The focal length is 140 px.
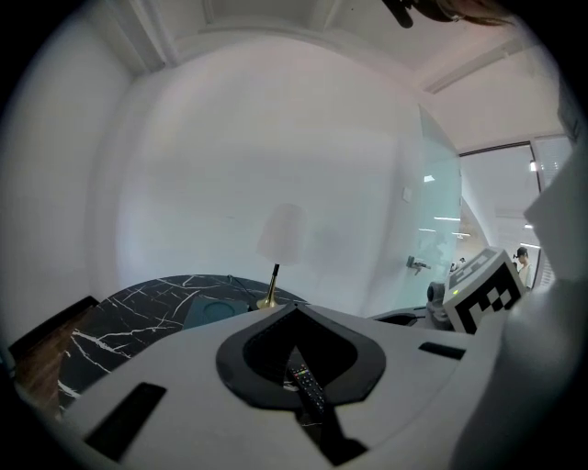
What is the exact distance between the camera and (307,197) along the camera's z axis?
680 millimetres

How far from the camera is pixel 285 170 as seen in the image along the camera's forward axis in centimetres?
64.3

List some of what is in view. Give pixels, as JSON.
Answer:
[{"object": "black remote control", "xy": [308, 389]}]

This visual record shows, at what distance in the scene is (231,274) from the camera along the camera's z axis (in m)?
0.656

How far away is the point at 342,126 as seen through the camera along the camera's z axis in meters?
0.660

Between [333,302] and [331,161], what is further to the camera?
[333,302]

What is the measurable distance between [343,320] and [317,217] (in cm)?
65.1

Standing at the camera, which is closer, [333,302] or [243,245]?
[243,245]

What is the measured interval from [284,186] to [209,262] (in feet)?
1.735

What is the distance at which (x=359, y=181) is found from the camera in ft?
2.368

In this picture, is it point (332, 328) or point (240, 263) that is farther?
point (240, 263)

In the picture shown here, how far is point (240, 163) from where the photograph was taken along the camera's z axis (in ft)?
1.970

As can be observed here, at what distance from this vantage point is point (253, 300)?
0.479 metres

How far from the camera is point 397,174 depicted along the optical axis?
76.7 cm

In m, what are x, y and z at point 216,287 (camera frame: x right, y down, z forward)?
(-0.325, 0.212, 0.516)

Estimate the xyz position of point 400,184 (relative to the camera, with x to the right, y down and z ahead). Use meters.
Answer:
(0.725, -0.358, 0.781)

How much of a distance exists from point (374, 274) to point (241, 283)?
2.645ft

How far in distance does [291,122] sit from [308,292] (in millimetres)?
935
